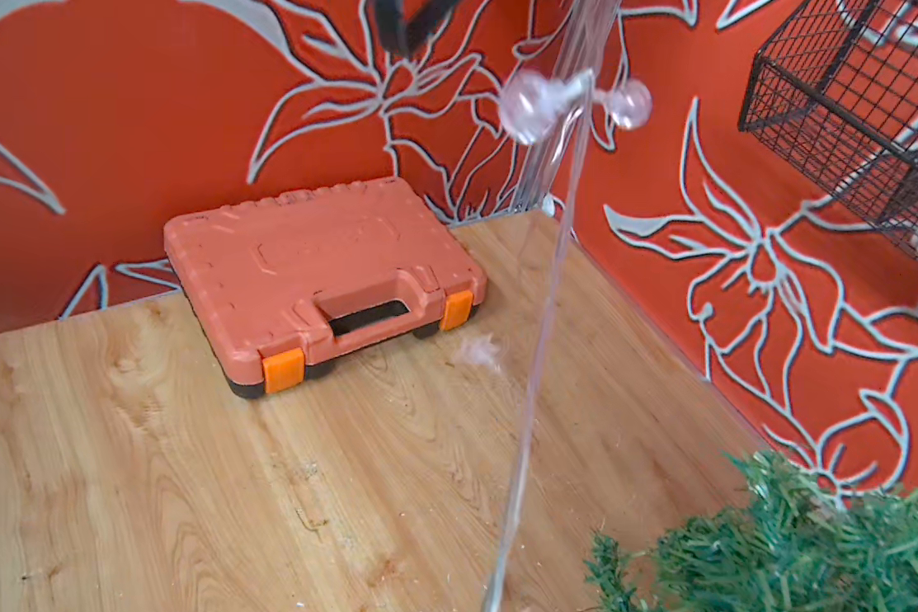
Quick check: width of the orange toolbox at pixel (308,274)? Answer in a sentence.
My estimate is 26.4 centimetres.

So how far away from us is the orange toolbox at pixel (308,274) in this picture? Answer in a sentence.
That's 52.2 centimetres.

